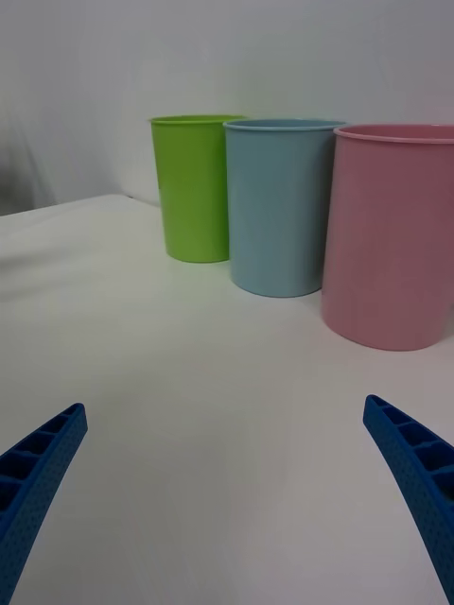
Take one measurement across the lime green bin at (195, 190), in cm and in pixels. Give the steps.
Actual size ≈ 26.6 cm
Edge pixels: (197, 115), (197, 263)
Apparent size = 263 - 115 = 148 px
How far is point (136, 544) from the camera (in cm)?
24.4
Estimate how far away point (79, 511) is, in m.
0.264
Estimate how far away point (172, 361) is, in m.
0.411
